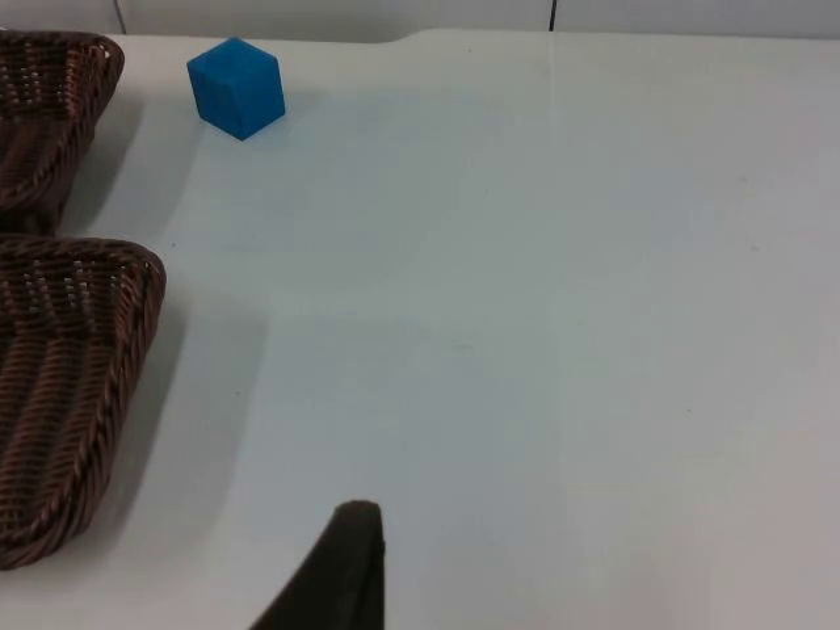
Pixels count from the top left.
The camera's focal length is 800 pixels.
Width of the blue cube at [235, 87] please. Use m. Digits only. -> 0.073
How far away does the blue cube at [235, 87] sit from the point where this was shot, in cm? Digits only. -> 59.3
